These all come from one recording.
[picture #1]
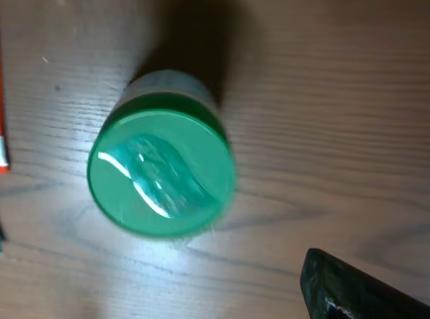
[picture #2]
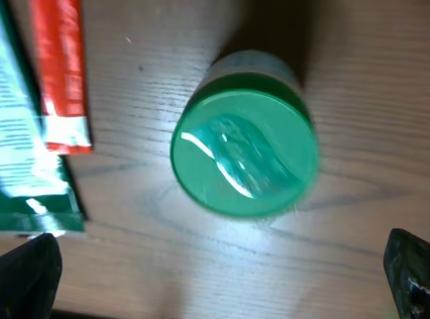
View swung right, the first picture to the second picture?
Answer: no
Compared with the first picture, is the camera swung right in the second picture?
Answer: no
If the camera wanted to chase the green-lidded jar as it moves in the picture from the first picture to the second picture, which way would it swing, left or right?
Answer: right
